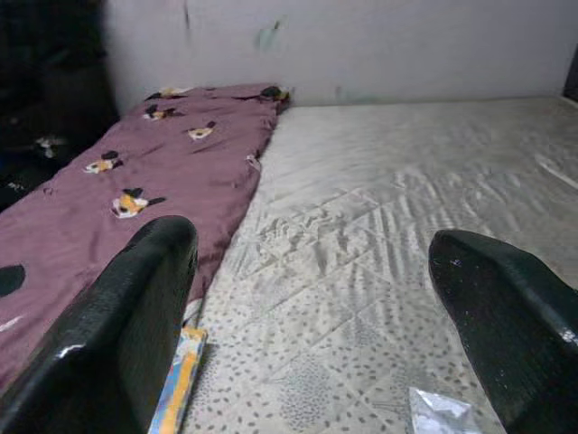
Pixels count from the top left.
<question>Tell me the distance from the viewpoint to point (172, 184).</question>
<answer>37.1 in.</answer>
<question>Is point (361, 390) more in the foreground than point (255, 344)? (yes/no)</question>
<answer>Yes.</answer>
<question>How far does the camera sit from point (155, 197)?</question>
<answer>35.4 in.</answer>
<question>Estimate depth: point (447, 165).</question>
<answer>38.3 in.</answer>
